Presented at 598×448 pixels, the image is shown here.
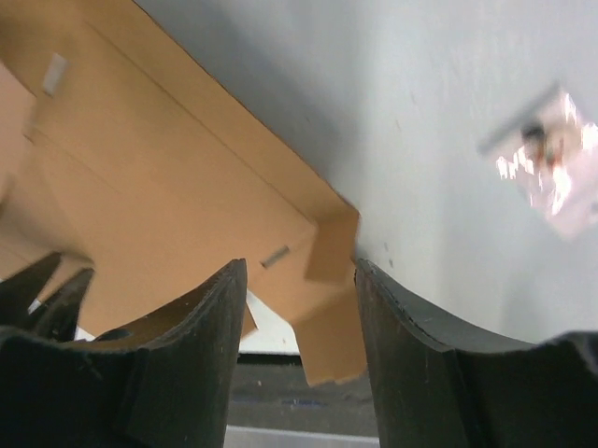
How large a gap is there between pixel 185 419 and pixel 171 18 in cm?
19.5

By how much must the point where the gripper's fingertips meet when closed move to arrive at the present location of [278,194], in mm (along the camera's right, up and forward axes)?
(-12, 33, 86)

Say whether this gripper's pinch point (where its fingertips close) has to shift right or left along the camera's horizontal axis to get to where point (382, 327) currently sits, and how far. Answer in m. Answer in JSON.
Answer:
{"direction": "right", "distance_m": 0.024}

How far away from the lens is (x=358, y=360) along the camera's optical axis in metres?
0.25

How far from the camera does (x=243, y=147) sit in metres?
0.22

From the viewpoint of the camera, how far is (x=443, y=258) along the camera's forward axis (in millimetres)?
242

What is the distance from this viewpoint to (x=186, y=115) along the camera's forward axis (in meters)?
0.22

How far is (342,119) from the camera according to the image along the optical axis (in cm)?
20.2

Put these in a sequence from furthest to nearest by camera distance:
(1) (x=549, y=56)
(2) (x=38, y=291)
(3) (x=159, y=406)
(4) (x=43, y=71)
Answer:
(2) (x=38, y=291), (4) (x=43, y=71), (1) (x=549, y=56), (3) (x=159, y=406)

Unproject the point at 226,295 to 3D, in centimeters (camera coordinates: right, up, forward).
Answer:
(-2.2, -2.3, 10.9)

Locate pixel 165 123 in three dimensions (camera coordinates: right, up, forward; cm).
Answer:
(-8.2, 5.9, 22.3)

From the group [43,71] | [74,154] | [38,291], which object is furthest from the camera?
[38,291]

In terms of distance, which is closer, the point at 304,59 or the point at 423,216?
the point at 304,59

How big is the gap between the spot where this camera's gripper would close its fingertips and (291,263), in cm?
11.8

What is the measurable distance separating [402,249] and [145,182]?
181 millimetres

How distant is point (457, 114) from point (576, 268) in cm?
13.7

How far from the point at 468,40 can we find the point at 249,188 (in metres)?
0.15

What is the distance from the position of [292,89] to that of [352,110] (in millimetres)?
34

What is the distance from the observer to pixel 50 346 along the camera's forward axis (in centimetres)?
3.9

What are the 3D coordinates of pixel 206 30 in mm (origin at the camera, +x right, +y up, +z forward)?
(-49, 99, 191)

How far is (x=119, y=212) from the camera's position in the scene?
0.27 meters

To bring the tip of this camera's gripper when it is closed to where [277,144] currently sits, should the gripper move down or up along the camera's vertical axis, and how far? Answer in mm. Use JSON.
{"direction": "up", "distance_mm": 61}

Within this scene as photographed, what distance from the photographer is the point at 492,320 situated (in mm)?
267

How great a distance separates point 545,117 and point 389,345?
16.1 cm

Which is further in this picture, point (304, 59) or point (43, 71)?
point (43, 71)

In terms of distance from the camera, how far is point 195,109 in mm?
214

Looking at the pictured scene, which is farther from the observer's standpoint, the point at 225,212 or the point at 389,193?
the point at 225,212
